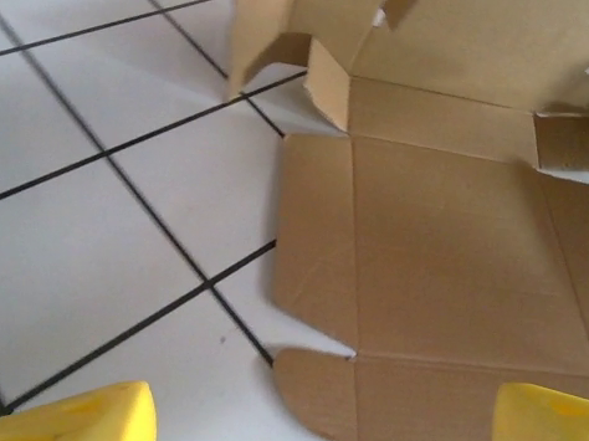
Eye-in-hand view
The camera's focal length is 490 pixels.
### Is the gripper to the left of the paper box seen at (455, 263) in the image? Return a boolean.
true

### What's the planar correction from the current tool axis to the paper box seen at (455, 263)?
8.0 centimetres to the right / 7.6 centimetres down

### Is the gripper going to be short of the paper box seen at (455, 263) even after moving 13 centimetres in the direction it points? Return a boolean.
true

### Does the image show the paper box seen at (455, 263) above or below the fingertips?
above

